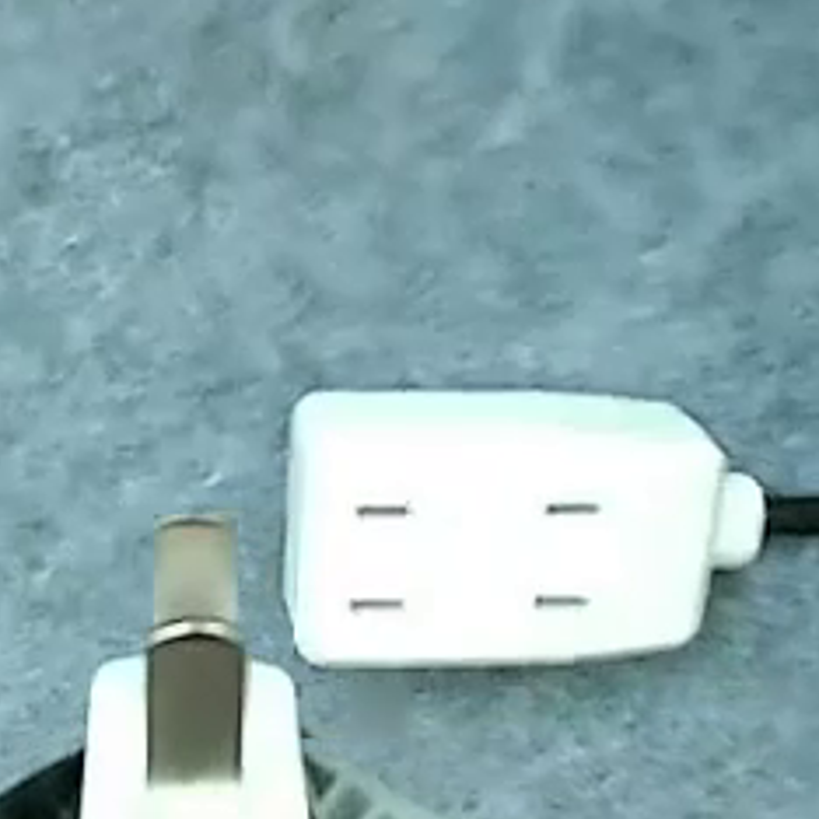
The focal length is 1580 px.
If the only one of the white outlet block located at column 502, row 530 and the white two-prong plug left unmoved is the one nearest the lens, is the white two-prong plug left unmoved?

yes

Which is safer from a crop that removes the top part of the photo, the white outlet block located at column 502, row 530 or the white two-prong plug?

the white two-prong plug

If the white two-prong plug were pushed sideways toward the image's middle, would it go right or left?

right

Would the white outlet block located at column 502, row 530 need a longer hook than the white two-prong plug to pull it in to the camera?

yes

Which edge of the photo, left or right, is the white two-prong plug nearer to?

left

